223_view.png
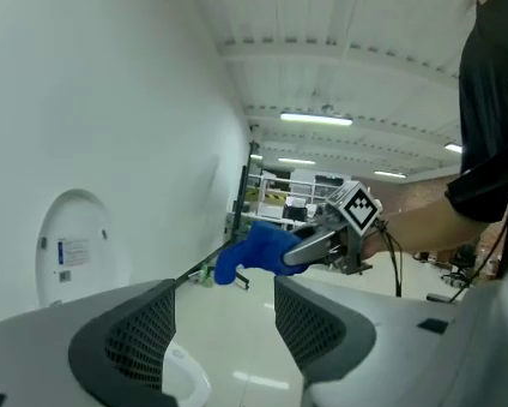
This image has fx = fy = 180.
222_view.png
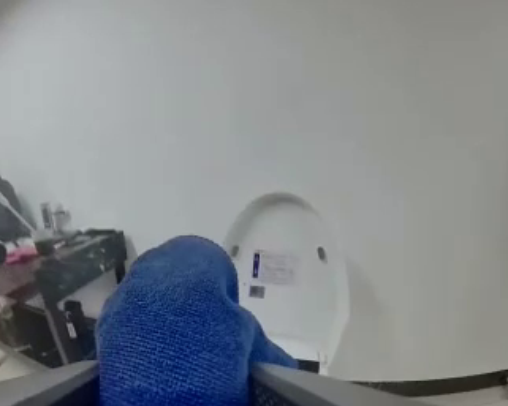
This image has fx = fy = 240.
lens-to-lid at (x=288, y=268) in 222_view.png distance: 82.3 cm
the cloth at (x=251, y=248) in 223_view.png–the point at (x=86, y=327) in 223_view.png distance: 27.9 cm
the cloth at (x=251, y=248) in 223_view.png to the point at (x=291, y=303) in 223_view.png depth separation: 22.5 cm
